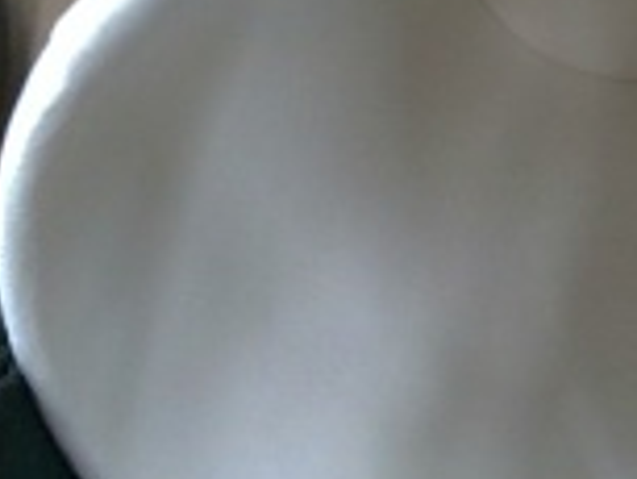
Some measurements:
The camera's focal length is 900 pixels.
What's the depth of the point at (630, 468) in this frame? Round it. 4 in
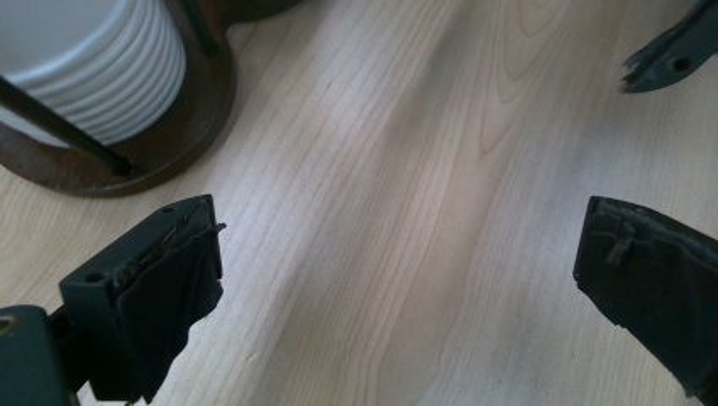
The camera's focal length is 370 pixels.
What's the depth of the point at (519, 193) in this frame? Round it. 7 in
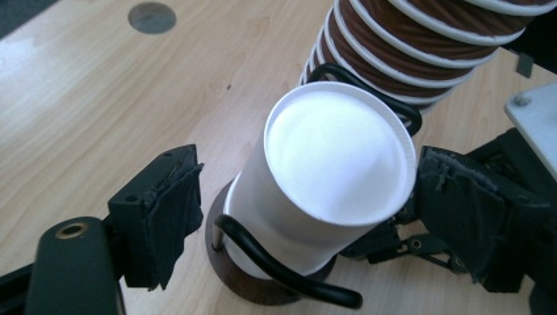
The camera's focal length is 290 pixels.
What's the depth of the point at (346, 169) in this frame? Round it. 4 in
